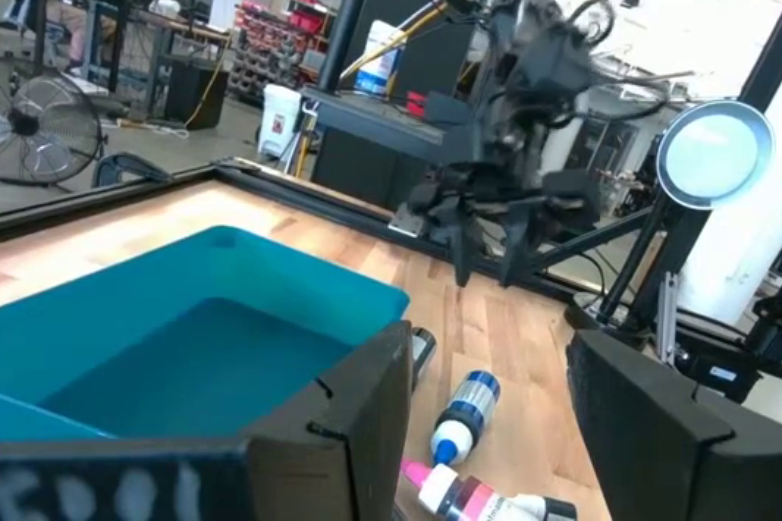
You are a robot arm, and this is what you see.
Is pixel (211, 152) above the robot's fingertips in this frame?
yes
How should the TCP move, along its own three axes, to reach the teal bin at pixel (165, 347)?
231 mm to the left, 130 mm down, 220 mm forward
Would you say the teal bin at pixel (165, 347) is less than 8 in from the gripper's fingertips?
no
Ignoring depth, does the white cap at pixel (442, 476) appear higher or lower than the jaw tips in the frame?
lower
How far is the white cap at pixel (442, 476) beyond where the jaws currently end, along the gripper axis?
about 135 mm
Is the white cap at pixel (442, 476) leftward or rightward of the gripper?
left
